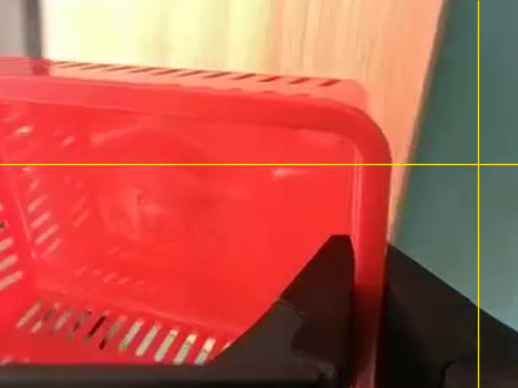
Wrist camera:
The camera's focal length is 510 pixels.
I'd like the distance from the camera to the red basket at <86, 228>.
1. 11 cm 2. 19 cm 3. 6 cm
2
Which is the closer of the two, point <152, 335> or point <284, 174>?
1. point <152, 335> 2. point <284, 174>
2
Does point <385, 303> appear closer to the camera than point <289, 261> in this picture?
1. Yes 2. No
1
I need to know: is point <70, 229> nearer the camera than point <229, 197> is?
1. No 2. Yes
1
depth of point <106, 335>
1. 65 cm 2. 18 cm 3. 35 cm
2
